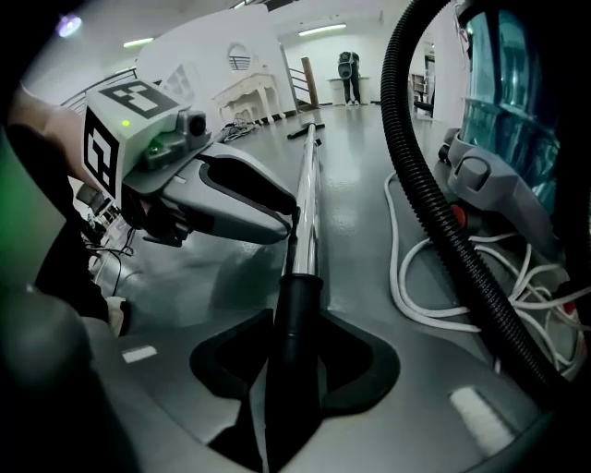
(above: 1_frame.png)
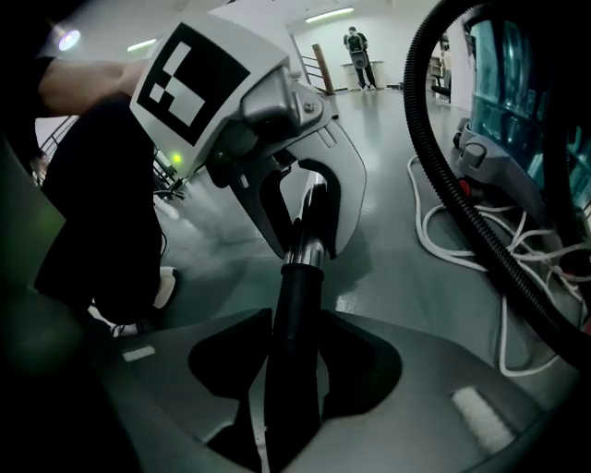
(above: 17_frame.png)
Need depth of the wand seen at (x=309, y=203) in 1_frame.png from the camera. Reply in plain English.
About 142 millimetres.
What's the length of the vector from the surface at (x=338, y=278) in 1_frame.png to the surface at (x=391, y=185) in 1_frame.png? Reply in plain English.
Looks like 206 millimetres.
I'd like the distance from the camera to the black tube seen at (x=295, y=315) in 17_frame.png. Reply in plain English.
91 millimetres or so.
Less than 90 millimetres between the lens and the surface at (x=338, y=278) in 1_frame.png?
no
